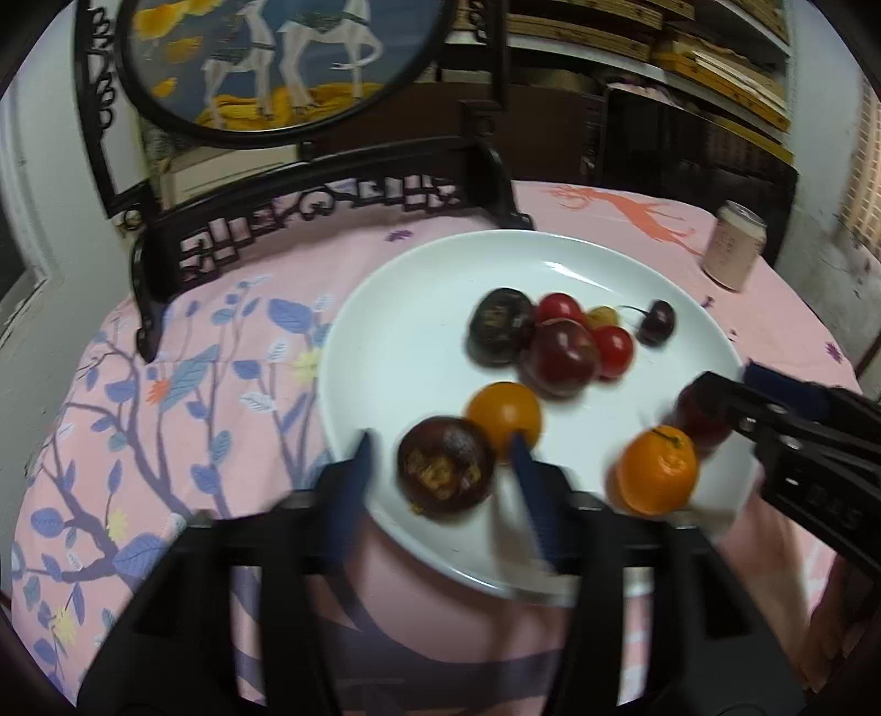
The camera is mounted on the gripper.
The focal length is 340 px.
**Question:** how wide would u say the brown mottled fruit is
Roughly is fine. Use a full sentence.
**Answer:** From the image, the width of the brown mottled fruit is estimated at 4 centimeters.

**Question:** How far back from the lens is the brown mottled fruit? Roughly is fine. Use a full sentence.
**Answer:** As far as I can tell, the brown mottled fruit is 12 centimeters from the camera.

